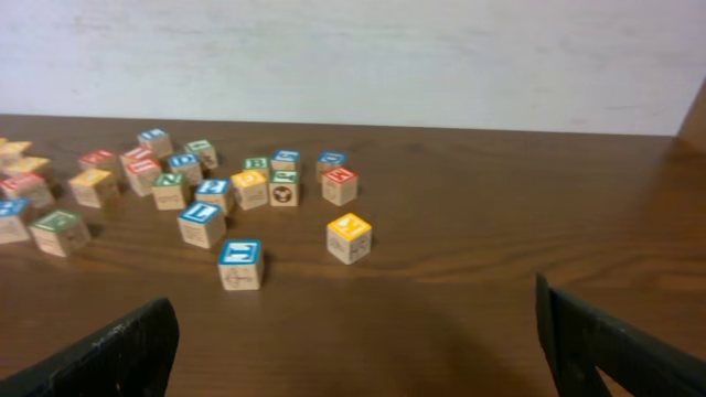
A vertical line sweeps across the photo from right to left. Which does it reach last, the blue block @ <239, 259> or the yellow block @ <349, 237>? -> the blue block
In which direction, rightward or leftward from the camera, would a sideways sweep of the yellow block @ <349, 237> bring it into contact with the blue block @ <239, 259>? -> leftward
